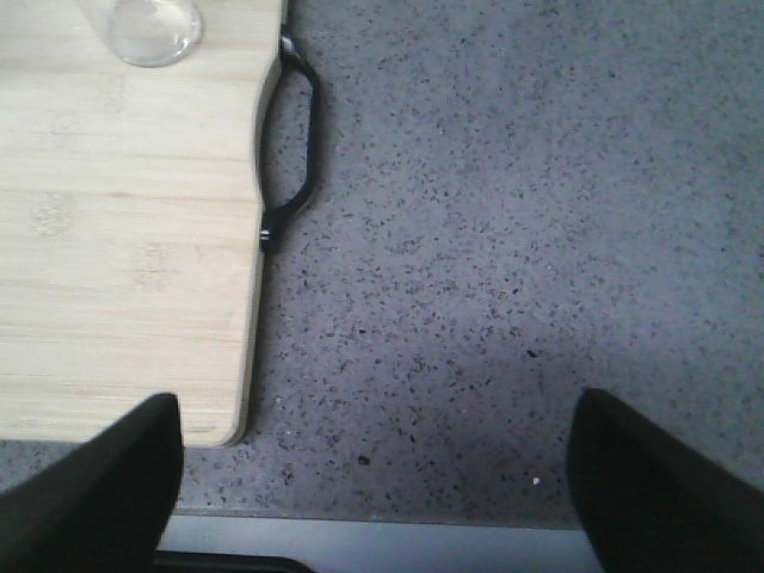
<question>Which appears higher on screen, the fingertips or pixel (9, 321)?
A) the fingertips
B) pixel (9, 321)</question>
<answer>B</answer>
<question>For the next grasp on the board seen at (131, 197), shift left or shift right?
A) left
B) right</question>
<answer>A</answer>
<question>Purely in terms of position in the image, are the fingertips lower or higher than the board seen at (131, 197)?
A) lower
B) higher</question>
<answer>A</answer>
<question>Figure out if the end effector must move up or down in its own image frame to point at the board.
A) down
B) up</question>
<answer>B</answer>
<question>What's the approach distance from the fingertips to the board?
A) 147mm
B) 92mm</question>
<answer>A</answer>
